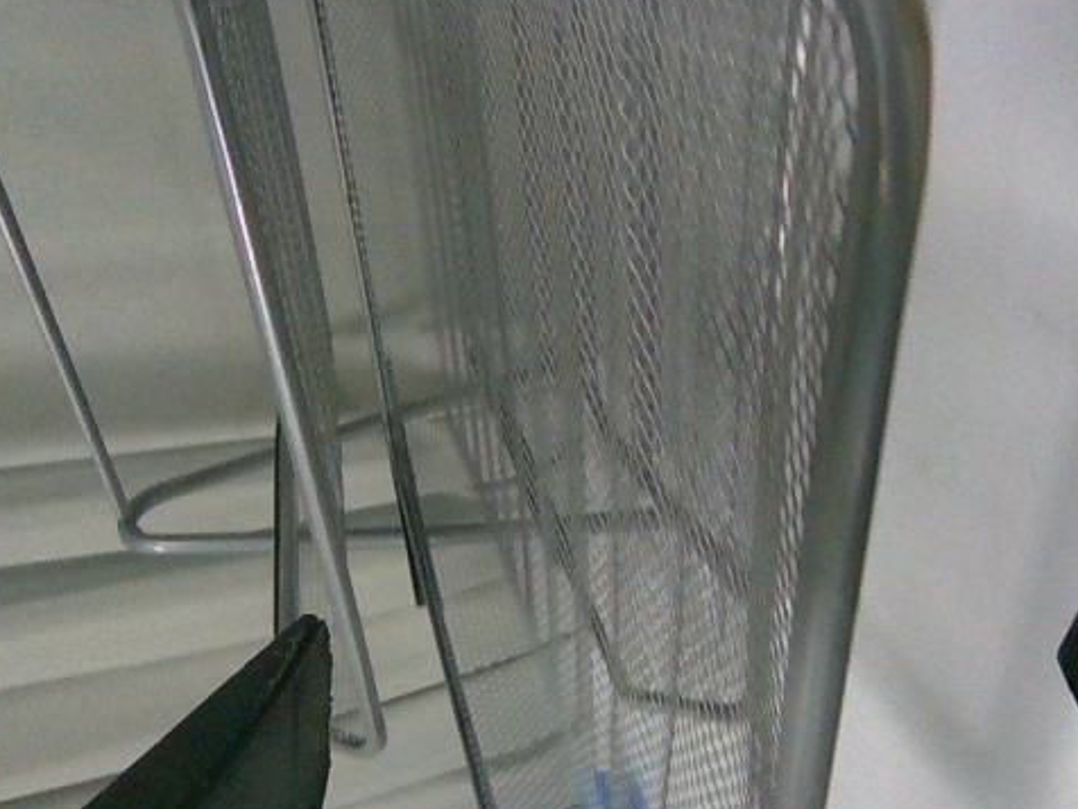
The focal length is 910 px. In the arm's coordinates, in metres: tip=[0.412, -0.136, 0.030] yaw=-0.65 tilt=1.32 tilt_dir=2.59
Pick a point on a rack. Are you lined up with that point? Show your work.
Rack: pixel (841, 316)
Going straight down, the gripper lands at: (785, 595)
Offset right in the picture ≈ -0.004 m
Offset up in the picture ≈ 0.035 m
Picture right, in the arm's axes = (cos(yaw), sin(yaw)) = (cos(-0.65), sin(-0.65)) = (0.796, -0.605)
Picture up, in the arm's axes = (-sin(yaw), cos(yaw)) = (0.605, 0.796)
Move = offset right × picture right + offset up × picture up = -0.004 × (0.796, -0.605) + 0.035 × (0.605, 0.796) = (0.018, 0.030) m
Goal = tip + move = (0.412, -0.136) + (0.018, 0.030) = (0.430, -0.106) m
Length of the move = √(0.018² + 0.030²) = 0.035 m
Lined up (within 0.02 m)? 0.035 ≥ 0.02, so no
